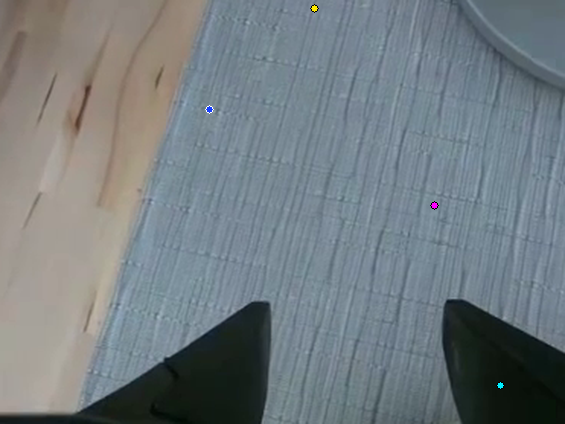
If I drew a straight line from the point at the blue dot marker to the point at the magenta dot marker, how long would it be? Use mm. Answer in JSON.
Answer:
{"estimate_mm": 129}
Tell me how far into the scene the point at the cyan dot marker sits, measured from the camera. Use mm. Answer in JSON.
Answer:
{"estimate_mm": 76}
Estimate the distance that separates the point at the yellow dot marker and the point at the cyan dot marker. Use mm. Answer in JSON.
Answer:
{"estimate_mm": 249}
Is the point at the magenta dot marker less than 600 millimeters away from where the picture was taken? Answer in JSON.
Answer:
{"estimate": true}
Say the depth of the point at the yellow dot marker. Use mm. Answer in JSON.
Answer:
{"estimate_mm": 280}
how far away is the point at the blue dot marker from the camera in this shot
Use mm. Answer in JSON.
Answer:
{"estimate_mm": 270}
